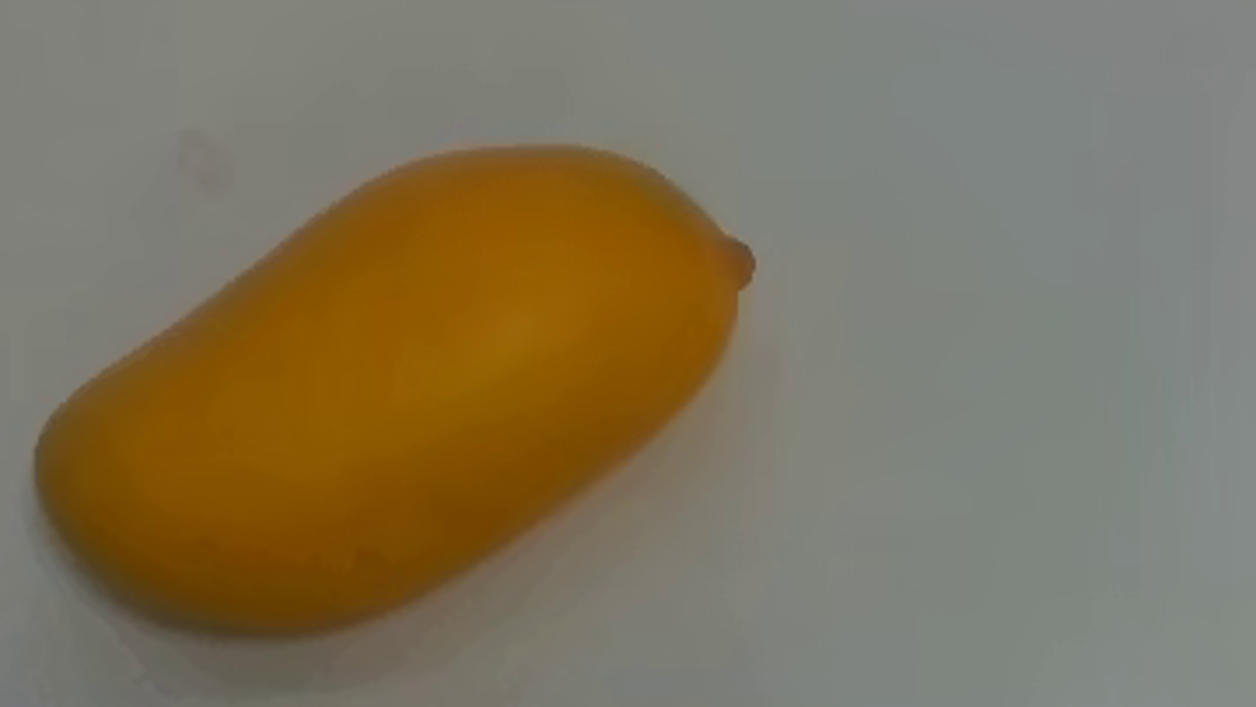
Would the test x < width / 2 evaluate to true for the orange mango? yes
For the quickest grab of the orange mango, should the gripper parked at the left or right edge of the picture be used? left
